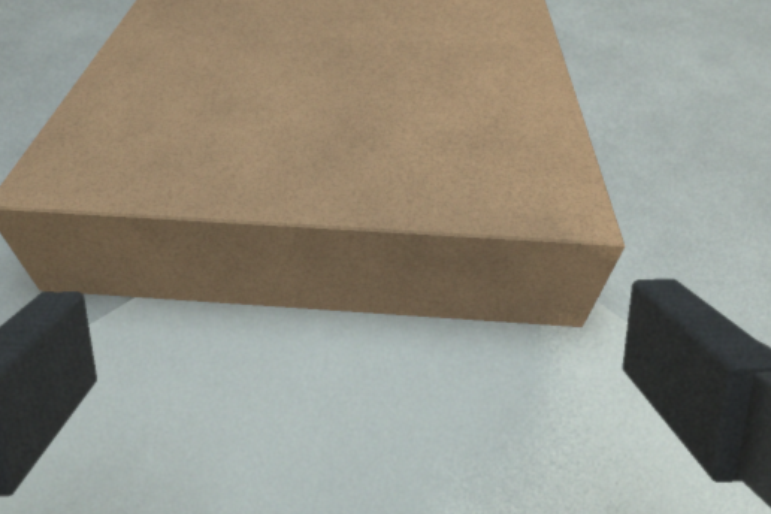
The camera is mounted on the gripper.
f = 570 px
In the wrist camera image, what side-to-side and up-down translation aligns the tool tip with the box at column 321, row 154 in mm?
left 12 mm, up 16 mm
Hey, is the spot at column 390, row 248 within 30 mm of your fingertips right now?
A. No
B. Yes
A
